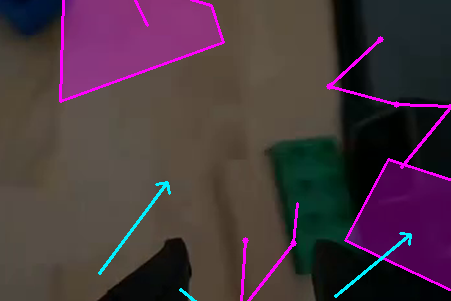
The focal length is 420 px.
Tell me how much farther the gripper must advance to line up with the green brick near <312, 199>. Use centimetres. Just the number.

9.3

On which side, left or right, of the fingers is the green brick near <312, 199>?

right

